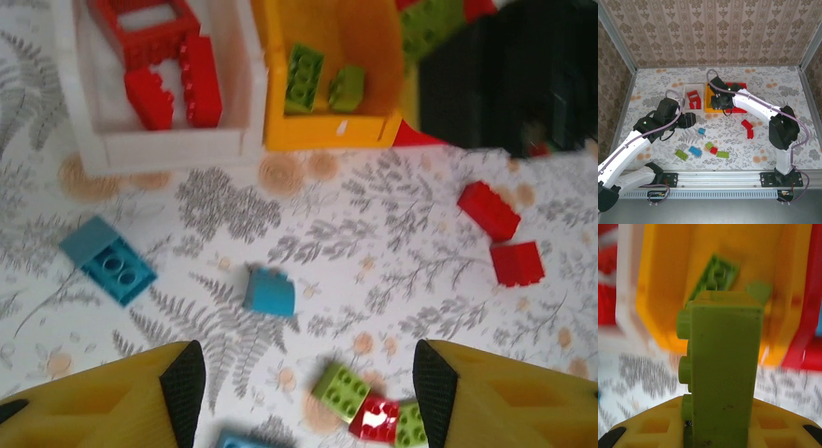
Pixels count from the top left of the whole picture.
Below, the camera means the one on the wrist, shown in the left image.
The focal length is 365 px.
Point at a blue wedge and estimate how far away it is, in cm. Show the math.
Position in the image: (269, 291)
Edges: (246, 286), (295, 297)
Span in pixels = √((295 - 246)² + (297 - 286)²) = 50 px
Physical span ≈ 3.8 cm
Distance = focal length × physical span / span in pixels = 365 × 3.8 / 50 = 27.7 cm
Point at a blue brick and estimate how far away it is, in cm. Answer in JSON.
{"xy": [109, 261], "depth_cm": 23.5}
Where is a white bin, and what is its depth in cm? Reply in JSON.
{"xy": [168, 149], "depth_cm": 25.0}
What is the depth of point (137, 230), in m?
0.268
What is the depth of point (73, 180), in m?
0.260
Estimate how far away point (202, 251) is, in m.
0.282
